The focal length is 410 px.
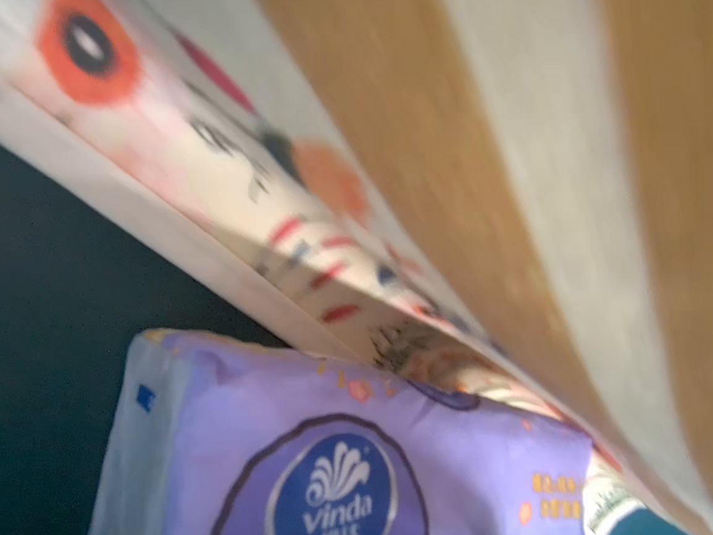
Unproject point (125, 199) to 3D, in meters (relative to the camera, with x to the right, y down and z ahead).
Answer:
(-0.058, -0.016, 0.097)

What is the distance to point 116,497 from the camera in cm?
7.8

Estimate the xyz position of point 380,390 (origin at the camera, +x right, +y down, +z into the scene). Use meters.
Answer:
(0.005, 0.025, 0.089)

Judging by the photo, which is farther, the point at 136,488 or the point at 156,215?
the point at 156,215

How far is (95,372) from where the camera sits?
9.4 centimetres

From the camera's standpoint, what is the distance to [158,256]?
104 millimetres

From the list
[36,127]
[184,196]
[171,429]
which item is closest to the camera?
[171,429]

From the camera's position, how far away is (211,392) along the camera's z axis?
68 mm

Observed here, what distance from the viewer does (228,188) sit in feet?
0.37

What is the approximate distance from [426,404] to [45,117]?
105 mm

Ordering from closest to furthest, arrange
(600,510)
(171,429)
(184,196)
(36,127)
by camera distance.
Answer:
(171,429) → (36,127) → (184,196) → (600,510)

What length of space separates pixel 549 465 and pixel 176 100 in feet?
0.42

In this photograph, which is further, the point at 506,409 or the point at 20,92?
the point at 506,409

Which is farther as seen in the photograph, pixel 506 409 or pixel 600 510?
pixel 600 510

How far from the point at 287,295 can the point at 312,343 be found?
0.059 ft

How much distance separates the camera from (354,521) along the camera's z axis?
0.260 ft

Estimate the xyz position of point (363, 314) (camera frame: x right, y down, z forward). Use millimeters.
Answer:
(1, 16, 148)

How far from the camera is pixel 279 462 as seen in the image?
0.07m

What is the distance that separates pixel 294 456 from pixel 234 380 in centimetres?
1.8

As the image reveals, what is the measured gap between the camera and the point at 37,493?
0.280ft

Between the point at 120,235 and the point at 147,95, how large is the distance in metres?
0.03

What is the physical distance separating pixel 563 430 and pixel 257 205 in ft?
0.33

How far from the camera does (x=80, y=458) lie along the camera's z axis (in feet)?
0.30
